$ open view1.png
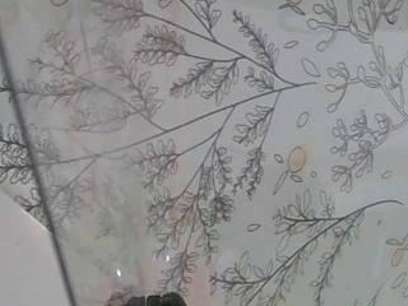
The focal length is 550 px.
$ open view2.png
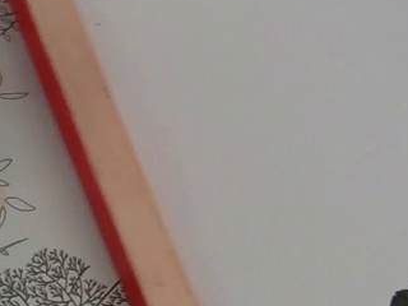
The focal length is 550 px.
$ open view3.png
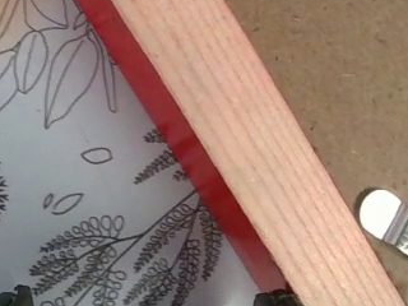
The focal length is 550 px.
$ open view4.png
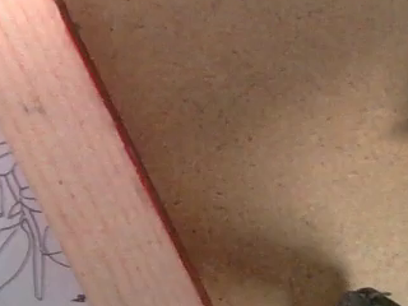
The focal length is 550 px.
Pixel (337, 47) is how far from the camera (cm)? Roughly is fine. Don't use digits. ten centimetres
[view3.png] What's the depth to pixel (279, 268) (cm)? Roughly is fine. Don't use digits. ten centimetres
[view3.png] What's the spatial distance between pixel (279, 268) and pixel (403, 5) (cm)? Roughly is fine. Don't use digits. six centimetres
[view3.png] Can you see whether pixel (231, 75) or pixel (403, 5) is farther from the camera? pixel (403, 5)
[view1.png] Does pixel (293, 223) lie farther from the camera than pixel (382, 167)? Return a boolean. false
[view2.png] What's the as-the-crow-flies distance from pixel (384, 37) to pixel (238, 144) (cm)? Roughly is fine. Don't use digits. ten centimetres
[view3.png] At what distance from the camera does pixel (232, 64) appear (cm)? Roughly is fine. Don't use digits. ten centimetres
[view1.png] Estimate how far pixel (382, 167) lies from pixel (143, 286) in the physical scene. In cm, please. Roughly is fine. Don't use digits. twelve centimetres
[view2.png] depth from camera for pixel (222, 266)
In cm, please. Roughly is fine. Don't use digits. twenty-two centimetres
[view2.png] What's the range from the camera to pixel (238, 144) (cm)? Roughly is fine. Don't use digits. twenty-three centimetres
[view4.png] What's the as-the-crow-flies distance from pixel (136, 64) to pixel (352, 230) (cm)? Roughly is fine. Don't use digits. five centimetres
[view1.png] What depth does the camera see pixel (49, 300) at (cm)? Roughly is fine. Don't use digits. fourteen centimetres
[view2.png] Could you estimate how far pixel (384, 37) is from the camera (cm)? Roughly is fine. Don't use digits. twenty-eight centimetres
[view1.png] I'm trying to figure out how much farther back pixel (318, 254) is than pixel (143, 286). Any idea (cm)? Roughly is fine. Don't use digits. five centimetres
